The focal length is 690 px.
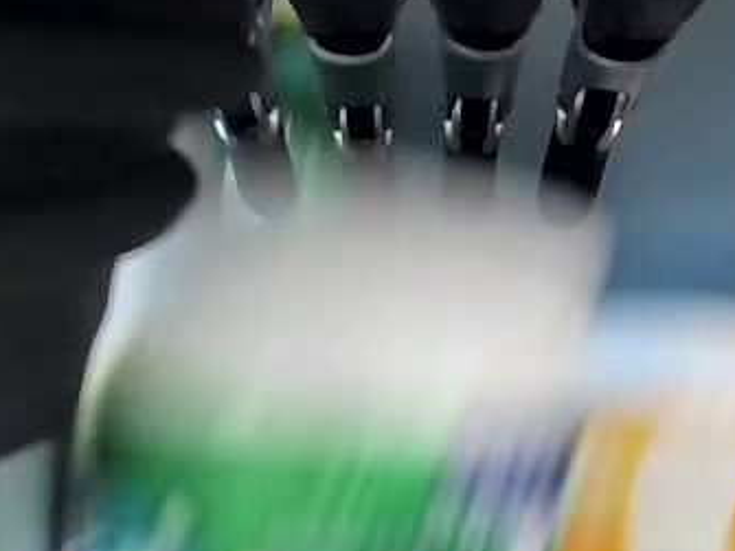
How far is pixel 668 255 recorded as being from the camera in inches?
12.48

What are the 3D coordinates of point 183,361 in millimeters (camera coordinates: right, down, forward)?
(-27, 13, 105)

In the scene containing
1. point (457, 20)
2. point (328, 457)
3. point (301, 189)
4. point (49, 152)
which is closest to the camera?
point (49, 152)

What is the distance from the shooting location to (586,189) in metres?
0.156

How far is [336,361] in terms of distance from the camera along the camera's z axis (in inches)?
4.03

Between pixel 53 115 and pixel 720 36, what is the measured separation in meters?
0.334

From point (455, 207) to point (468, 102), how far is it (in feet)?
0.134

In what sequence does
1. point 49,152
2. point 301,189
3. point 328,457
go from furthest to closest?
point 301,189, point 328,457, point 49,152

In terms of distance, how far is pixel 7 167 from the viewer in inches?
2.37

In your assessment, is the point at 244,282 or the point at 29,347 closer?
the point at 29,347

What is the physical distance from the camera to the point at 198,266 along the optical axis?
11.1cm

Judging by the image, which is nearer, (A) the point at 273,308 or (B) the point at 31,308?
(B) the point at 31,308

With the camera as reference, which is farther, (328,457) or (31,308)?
(328,457)

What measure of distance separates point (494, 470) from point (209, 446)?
41mm

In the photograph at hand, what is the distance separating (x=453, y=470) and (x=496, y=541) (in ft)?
0.039

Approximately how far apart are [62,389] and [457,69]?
94mm

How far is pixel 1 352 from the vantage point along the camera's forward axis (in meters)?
0.076

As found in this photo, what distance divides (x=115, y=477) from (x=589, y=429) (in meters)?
0.104

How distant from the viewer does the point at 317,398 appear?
0.327ft

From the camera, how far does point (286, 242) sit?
111 millimetres

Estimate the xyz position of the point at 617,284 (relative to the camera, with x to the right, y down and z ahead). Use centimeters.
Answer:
(12.2, 0.4, 33.2)

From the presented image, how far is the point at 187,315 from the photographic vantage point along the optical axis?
10.8cm

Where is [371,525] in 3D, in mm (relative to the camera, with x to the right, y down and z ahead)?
(1, 35, 94)
